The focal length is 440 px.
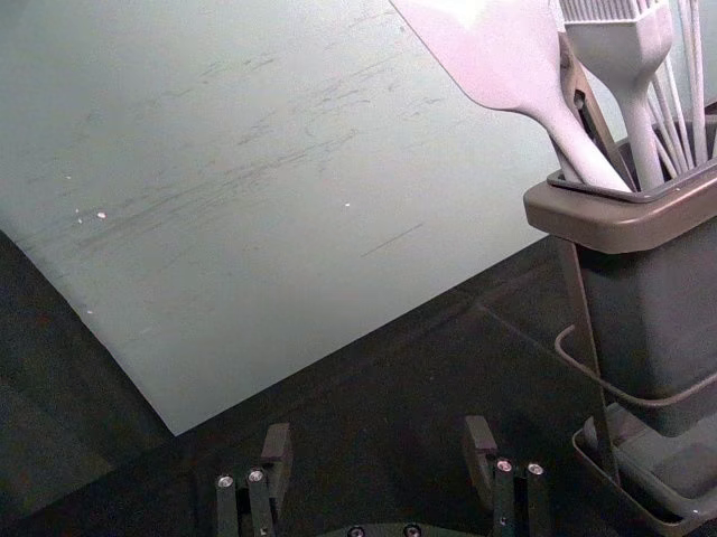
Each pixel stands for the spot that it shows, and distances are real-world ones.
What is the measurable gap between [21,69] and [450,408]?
0.616 meters

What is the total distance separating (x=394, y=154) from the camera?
71.1cm

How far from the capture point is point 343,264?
73.9cm

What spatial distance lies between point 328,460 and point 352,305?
17.35 inches

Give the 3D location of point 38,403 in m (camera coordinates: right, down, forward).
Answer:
(-0.409, 0.180, 0.555)

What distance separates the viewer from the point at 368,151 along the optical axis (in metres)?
0.695

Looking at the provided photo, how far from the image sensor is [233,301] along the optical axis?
696 mm

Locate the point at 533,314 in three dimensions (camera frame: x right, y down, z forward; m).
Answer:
(0.155, 0.047, 0.393)

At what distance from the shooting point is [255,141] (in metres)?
0.637

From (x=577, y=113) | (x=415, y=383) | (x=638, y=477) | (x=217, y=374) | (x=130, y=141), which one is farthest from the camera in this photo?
(x=217, y=374)

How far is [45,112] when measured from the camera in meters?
0.545

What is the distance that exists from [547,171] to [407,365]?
0.585 m

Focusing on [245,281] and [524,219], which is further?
[524,219]

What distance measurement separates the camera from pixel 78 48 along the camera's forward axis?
0.537m

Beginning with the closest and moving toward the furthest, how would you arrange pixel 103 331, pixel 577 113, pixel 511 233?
pixel 577 113, pixel 103 331, pixel 511 233

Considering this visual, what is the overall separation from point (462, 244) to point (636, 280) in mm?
607

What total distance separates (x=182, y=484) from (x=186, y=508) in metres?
0.025

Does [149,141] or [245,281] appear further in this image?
[245,281]

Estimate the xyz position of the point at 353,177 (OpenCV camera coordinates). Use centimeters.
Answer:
(-1.1, -13.4, 69.9)

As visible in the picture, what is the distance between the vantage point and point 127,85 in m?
0.564

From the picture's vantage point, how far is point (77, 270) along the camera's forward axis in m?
0.610

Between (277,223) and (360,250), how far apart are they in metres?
0.146
